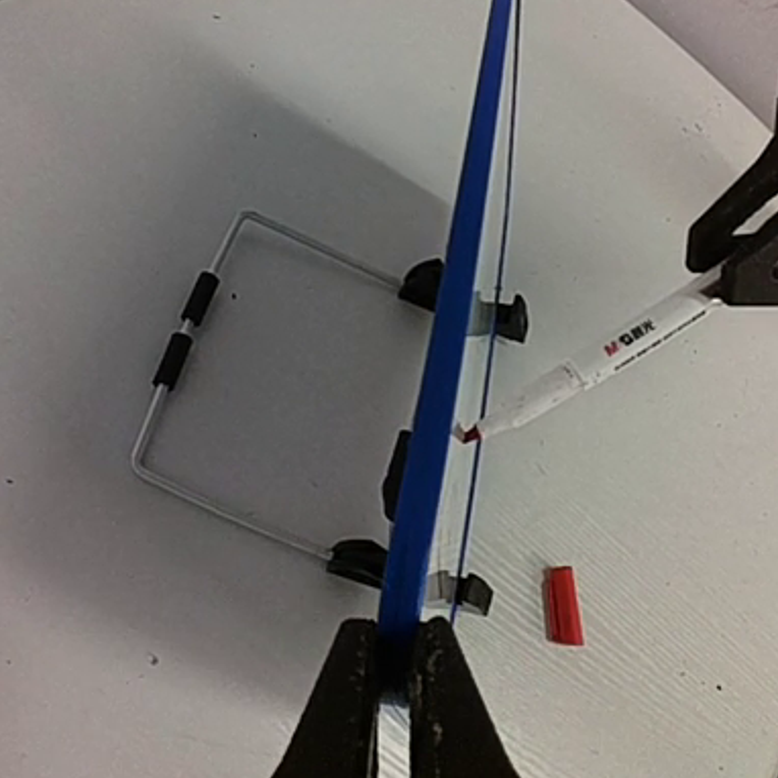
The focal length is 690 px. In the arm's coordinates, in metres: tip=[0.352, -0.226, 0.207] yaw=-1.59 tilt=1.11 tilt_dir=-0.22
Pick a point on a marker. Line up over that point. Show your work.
Marker: pixel (644, 332)
Where the gripper would land: (224, 685)
Offset right in the picture: about 0.074 m
Offset up in the picture: about 0.081 m
Picture right, in the arm's axes = (cos(yaw), sin(yaw)) = (cos(-1.59), sin(-1.59)) = (-0.019, -1.000)
Picture up, in the arm's axes = (-sin(yaw), cos(yaw)) = (1.000, -0.019)
Move = offset right * picture right + offset up * picture up = 0.074 * (-0.019, -1.000) + 0.081 * (1.000, -0.019) = (0.080, -0.076) m
New position = tip + move = (0.352, -0.226) + (0.080, -0.076) = (0.432, -0.302) m
Distance to move = sqrt(0.080^2 + (-0.076)^2) = 0.110 m
Already lined up (within 0.02 m)? 0.110 >= 0.02, so no
